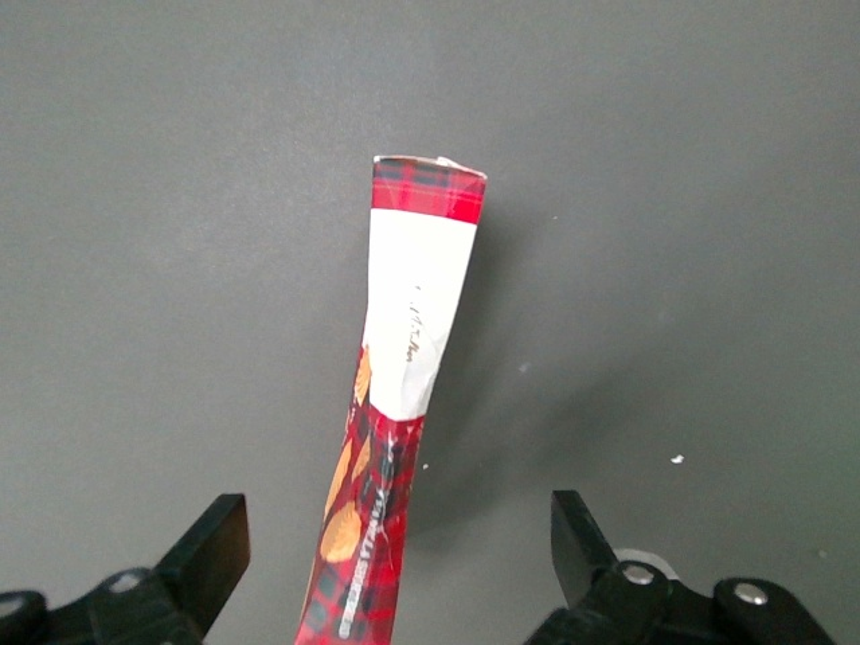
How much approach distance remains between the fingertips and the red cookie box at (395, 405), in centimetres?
about 2.7 cm

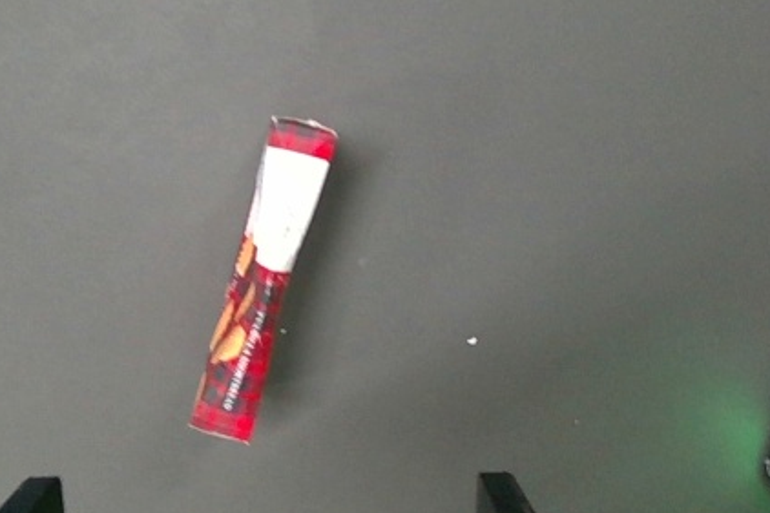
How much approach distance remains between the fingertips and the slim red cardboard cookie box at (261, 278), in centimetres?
about 28.1 cm

